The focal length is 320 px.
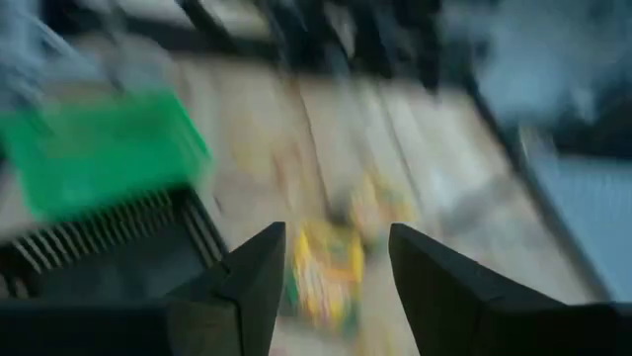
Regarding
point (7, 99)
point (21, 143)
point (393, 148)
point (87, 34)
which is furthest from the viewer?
point (393, 148)

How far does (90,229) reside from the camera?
27.0 cm

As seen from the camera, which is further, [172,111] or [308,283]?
[172,111]

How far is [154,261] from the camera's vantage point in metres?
0.30

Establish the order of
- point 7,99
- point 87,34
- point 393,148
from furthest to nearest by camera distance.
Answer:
point 393,148 → point 87,34 → point 7,99

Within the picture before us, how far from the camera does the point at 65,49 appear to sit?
0.33m

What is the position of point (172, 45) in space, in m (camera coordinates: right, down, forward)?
(-0.212, -0.197, 0.468)

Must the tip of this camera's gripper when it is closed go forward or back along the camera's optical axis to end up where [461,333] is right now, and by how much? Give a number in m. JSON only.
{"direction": "back", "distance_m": 0.044}

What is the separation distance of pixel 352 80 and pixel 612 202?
53.3cm

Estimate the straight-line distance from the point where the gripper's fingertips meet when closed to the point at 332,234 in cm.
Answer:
24.9

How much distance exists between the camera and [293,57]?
551 mm

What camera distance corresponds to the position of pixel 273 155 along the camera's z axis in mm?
426

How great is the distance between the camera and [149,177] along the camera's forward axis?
34.8 centimetres

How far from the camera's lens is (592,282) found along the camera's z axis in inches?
18.43

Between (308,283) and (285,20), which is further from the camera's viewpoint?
(285,20)

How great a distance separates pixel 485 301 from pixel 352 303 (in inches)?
10.88

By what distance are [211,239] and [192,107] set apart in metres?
0.21

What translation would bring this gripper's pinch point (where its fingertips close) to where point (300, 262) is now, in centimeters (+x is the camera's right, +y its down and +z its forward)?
(-2.6, 6.5, 21.4)

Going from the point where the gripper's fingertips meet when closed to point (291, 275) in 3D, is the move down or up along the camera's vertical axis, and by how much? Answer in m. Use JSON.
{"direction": "down", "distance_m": 0.075}

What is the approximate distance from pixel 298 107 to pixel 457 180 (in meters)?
0.28

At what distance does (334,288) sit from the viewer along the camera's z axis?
1.043 ft

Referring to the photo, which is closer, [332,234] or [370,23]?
[370,23]

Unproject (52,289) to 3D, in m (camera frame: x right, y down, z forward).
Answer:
(-0.219, 0.091, 0.263)

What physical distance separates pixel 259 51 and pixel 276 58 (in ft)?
0.10

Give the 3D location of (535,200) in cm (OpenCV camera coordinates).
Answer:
(38.6, 3.6, 55.5)

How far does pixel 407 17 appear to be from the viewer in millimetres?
316

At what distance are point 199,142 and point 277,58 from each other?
0.27 metres
